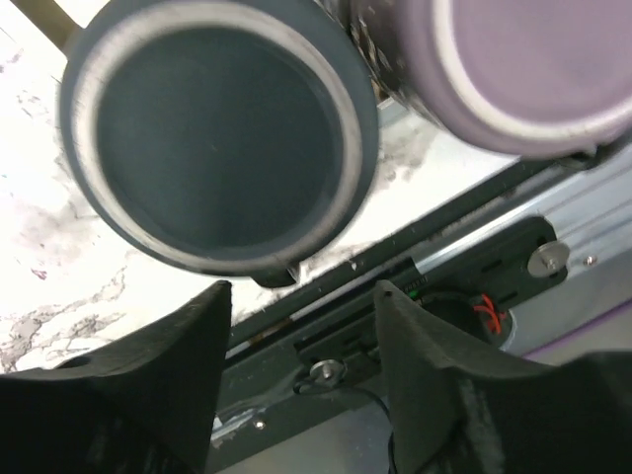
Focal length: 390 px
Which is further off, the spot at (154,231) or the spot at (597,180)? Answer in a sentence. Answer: Comparing the spot at (597,180) and the spot at (154,231), the more distant object is the spot at (597,180).
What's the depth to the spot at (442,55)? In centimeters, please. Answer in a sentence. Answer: The camera's distance to the spot at (442,55) comes out to 9.1 centimeters.
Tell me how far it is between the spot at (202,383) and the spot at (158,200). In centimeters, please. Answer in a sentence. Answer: As the crow flies, the spot at (202,383) to the spot at (158,200) is 5.2 centimeters.
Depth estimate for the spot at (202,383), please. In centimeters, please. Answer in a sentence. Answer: In this image, the depth of the spot at (202,383) is roughly 10.7 centimeters.
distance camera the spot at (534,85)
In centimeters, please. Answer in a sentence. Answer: In camera coordinates, the spot at (534,85) has a depth of 9.6 centimeters.
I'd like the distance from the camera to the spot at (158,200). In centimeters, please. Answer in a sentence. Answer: The distance between the lens and the spot at (158,200) is 10.3 centimeters.
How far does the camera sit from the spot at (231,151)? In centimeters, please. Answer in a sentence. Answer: Measured from the camera, the spot at (231,151) is 9.7 centimeters away.
